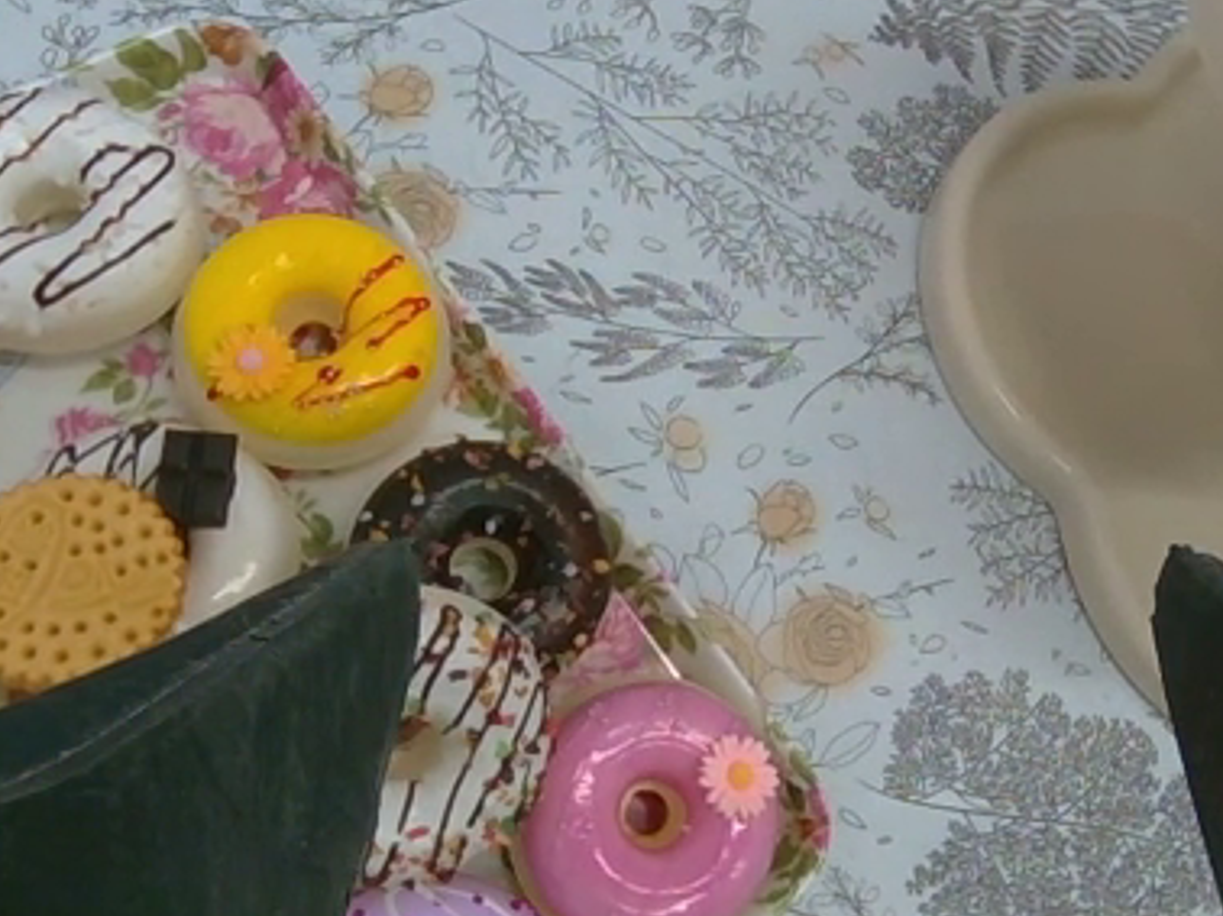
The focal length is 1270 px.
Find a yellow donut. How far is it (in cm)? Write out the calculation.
Location: (312, 325)
Edge pixels: (176, 341), (444, 341)
Size in the image = 444 − 176 = 268 px
True size ≈ 6.5 cm
Distance = focal length × true size / size in the image = 1270 × 6.5 / 268 = 30.8 cm
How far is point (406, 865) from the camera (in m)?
0.28
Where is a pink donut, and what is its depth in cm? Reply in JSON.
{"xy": [626, 852], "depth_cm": 30.7}
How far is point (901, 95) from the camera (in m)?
0.44
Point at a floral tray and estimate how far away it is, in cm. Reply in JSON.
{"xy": [253, 131], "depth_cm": 36.3}
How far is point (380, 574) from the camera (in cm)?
13.9
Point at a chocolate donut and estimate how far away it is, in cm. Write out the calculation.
Location: (506, 529)
Edge pixels: (397, 469), (606, 594)
Size in the image = √((606 − 397)² + (594 − 469)²) = 244 px
True size ≈ 6.1 cm
Distance = focal length × true size / size in the image = 1270 × 6.1 / 244 = 31.8 cm
